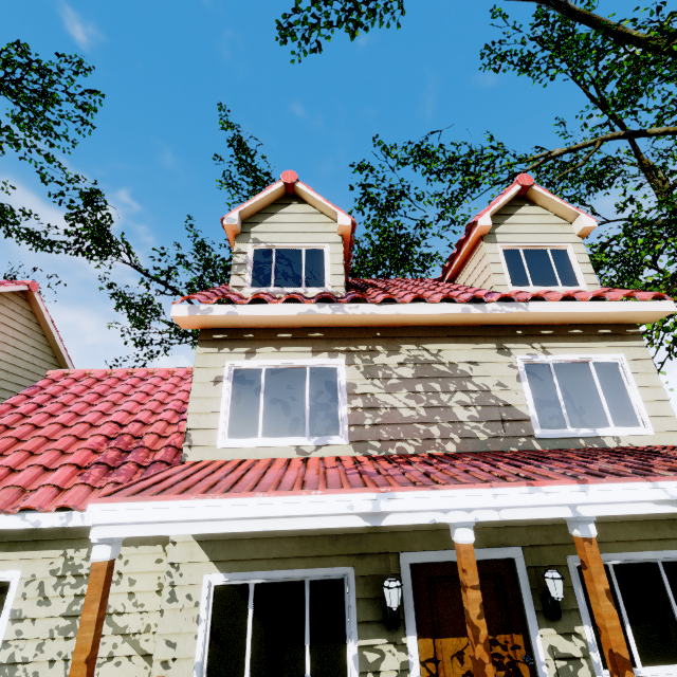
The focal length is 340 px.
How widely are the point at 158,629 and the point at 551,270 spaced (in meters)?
8.62

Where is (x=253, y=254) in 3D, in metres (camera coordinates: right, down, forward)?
(-1.66, -1.64, 6.59)

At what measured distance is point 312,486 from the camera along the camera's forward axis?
3.37 meters

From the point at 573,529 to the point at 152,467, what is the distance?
604 cm

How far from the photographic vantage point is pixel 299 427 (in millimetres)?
5355

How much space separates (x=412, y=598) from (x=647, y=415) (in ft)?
15.9

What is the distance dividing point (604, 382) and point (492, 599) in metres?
3.98

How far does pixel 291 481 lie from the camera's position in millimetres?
3576

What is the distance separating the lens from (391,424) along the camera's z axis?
540 centimetres

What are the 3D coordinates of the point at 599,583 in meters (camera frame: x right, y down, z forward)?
(2.39, 2.24, 3.10)

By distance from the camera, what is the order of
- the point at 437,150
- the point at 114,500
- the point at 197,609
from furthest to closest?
1. the point at 437,150
2. the point at 197,609
3. the point at 114,500

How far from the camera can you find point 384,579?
14.4 feet

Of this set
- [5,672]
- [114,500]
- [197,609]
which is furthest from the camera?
[5,672]

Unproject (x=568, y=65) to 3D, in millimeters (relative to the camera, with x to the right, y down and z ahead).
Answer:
(14422, -17141, 21219)

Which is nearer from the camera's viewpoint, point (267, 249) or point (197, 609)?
point (197, 609)

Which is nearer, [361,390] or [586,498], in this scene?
[586,498]

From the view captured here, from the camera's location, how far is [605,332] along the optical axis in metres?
6.21

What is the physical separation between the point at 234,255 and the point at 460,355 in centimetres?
459

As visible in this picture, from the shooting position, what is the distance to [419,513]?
3.14 metres

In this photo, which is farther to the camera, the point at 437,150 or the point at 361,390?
the point at 437,150

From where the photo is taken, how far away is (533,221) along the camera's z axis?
23.5 feet

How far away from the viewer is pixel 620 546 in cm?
487

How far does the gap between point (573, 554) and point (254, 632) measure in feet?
14.7
